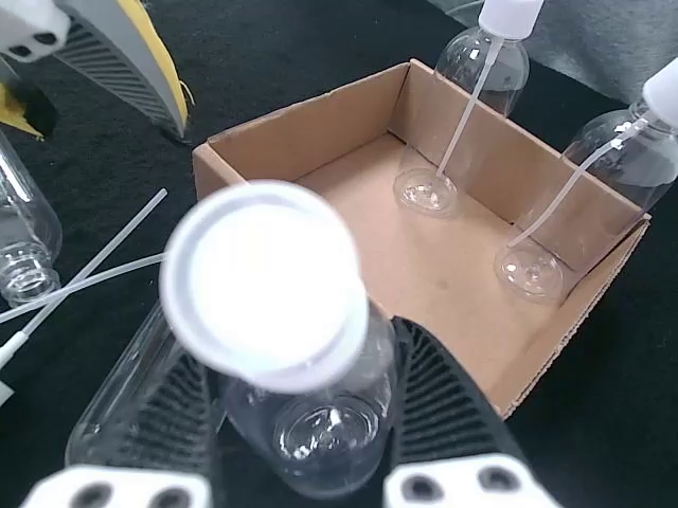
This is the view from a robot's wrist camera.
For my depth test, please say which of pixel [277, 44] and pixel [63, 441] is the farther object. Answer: Pixel [277, 44] is the more distant one.
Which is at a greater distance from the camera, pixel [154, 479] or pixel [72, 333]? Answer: Pixel [72, 333] is more distant.
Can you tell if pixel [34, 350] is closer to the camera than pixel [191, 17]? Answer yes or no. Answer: yes
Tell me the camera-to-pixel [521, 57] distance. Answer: Looks like 0.212 meters.
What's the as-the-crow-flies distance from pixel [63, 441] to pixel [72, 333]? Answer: They're about 0.041 meters apart.
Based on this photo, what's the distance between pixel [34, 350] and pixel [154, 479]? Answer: Around 0.138 meters.
